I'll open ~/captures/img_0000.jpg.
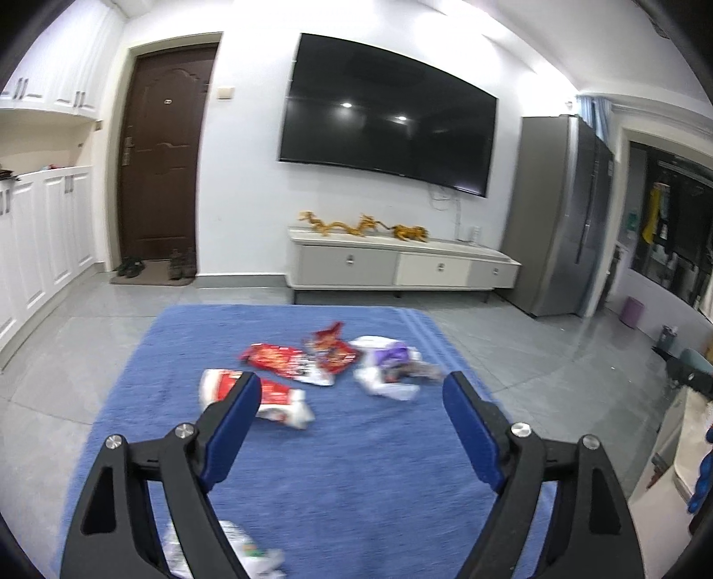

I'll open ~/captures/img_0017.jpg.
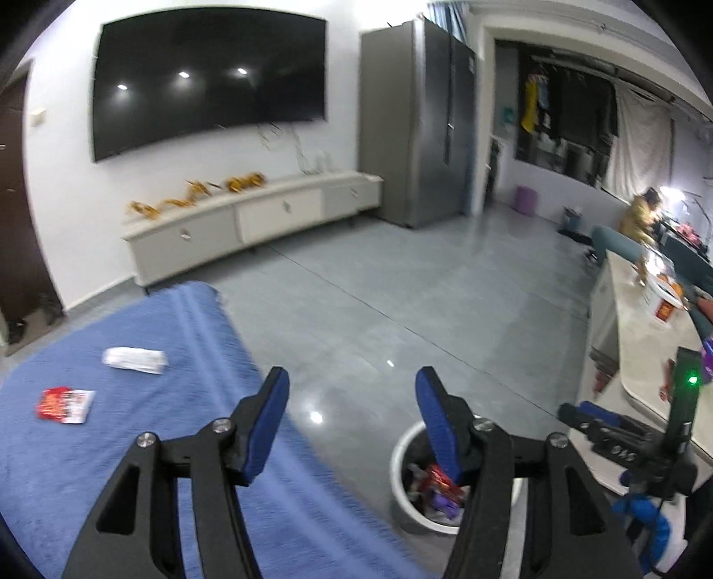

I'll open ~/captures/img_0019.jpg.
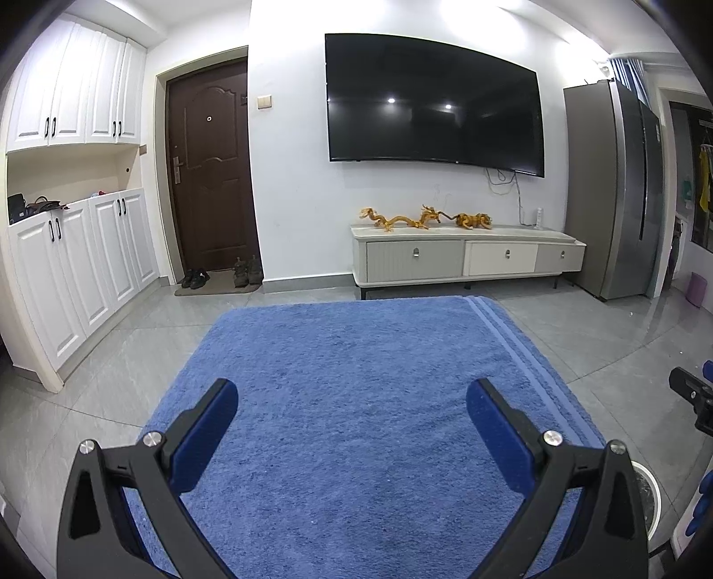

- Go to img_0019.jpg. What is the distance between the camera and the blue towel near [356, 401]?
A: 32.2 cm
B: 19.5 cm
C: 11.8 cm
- A
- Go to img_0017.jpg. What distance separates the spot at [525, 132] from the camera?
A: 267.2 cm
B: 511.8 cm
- A
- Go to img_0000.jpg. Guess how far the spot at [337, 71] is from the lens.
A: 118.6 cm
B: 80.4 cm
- A
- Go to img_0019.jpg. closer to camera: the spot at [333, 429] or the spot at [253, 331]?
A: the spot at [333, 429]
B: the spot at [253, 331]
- A
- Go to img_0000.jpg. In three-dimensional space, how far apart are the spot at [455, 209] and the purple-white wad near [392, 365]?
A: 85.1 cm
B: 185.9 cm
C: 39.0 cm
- B
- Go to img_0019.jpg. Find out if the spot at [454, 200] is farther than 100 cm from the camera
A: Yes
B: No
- A
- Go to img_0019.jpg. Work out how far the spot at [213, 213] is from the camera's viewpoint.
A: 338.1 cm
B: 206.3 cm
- B
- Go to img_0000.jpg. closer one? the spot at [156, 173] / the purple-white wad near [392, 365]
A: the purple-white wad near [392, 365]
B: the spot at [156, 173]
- A
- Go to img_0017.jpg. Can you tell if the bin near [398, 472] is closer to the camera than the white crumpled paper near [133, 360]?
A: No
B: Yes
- A
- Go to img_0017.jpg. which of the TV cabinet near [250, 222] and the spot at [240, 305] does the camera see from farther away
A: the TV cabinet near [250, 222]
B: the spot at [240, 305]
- A
